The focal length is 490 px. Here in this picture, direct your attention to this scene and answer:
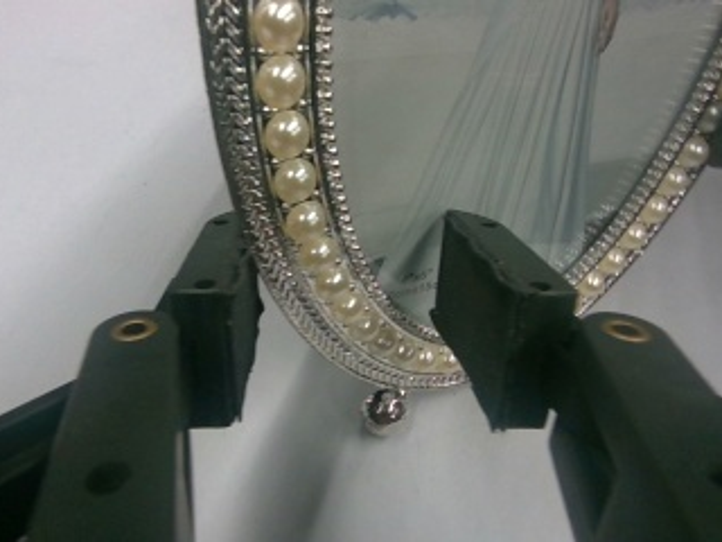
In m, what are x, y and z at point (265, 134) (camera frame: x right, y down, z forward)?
(-0.015, -0.021, 0.075)

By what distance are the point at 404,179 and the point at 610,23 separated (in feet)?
0.167

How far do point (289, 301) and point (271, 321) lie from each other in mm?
54

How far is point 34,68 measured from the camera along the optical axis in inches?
7.33

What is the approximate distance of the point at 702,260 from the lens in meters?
0.202

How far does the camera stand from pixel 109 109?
182 mm

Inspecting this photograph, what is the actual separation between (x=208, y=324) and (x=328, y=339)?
0.099 ft

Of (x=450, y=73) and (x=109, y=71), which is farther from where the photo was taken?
(x=109, y=71)

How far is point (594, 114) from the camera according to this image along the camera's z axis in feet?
0.364

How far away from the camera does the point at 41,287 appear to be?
5.23 inches

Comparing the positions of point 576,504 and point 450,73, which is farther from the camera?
point 450,73

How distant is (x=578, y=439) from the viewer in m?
0.071

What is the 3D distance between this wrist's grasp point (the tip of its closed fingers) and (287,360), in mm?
45

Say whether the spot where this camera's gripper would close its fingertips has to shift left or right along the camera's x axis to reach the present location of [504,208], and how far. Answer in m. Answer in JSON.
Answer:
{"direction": "right", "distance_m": 0.037}

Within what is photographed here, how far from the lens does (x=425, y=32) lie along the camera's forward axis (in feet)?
0.277

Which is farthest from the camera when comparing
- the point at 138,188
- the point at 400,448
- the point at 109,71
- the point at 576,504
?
the point at 109,71

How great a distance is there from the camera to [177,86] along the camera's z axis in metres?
0.198

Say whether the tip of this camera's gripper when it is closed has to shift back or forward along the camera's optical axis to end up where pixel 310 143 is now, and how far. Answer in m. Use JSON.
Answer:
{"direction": "back", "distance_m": 0.029}

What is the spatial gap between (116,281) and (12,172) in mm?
59

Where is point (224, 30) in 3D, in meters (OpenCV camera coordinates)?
(-0.020, -0.035, 0.069)

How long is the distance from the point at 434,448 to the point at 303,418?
0.036 metres

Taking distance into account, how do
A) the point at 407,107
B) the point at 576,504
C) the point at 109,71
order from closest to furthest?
the point at 576,504 < the point at 407,107 < the point at 109,71

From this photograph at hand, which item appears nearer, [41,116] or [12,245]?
[12,245]

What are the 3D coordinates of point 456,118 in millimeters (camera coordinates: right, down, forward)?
(18, -30, 97)

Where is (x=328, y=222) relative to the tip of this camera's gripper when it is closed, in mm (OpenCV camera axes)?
(-1, -4, -22)

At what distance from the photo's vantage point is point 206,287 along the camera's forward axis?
0.253 ft

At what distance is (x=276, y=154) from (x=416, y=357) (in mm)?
57
